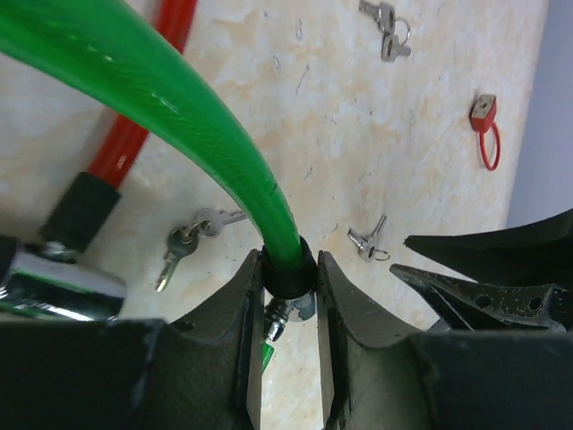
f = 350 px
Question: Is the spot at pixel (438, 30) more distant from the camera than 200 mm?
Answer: yes

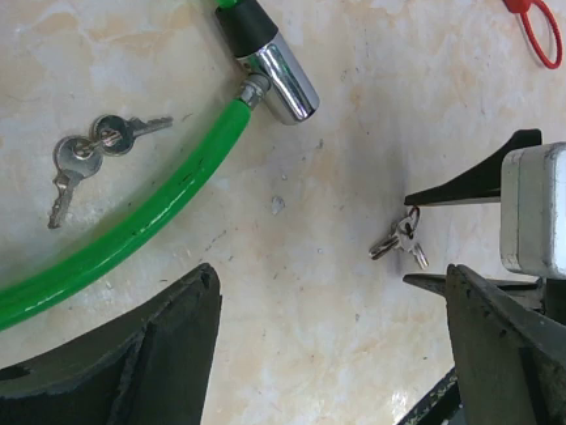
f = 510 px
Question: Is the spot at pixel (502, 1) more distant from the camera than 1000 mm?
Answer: no

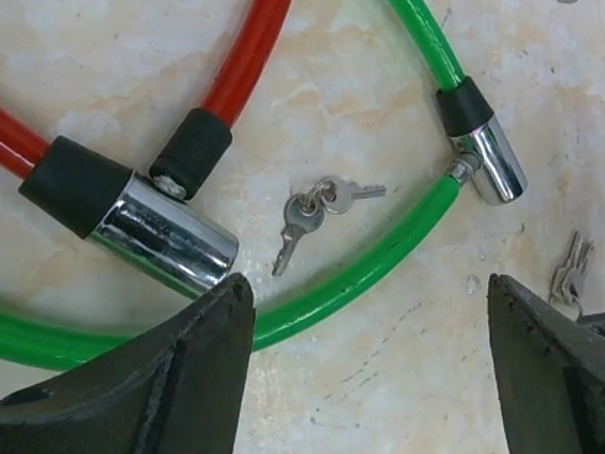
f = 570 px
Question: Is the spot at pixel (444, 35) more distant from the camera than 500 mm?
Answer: no

